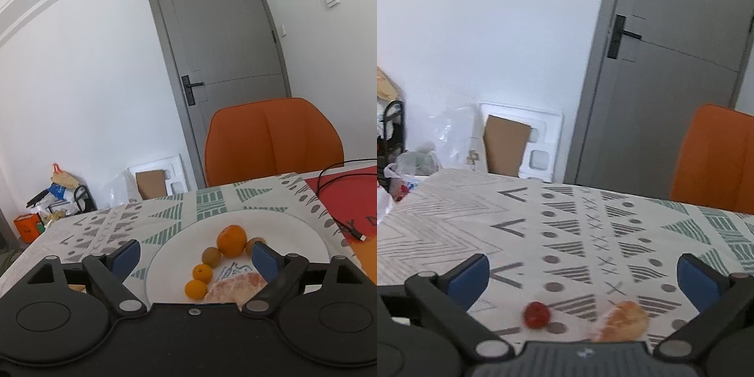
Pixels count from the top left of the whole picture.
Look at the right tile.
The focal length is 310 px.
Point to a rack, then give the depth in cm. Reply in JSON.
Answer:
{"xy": [396, 106], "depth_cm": 152.4}

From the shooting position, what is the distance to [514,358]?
0.058 m

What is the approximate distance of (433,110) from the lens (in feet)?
5.345

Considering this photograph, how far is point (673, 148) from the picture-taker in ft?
5.593

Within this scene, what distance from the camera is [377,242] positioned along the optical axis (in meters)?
0.305

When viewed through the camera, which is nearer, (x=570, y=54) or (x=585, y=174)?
(x=570, y=54)

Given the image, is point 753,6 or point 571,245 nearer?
point 571,245

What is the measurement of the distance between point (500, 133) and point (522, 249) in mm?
1368

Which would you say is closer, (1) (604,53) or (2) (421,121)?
(1) (604,53)

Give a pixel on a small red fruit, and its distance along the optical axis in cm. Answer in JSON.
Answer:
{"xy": [536, 315], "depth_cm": 25.4}

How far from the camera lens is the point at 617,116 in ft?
5.367

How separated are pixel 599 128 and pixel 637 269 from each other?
1393 mm

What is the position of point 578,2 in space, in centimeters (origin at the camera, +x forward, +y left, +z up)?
(137.7, -5.5, 92.8)

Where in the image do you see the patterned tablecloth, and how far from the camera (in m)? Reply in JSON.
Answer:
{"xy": [469, 222], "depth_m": 0.376}

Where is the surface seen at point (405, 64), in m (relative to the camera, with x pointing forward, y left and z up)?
(1.501, 0.908, 0.690)

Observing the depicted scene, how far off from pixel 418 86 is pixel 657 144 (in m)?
1.392

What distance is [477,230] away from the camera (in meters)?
0.364

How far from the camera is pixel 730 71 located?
1.497 meters

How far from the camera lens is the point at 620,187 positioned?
1.812 metres

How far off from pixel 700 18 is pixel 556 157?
1111mm
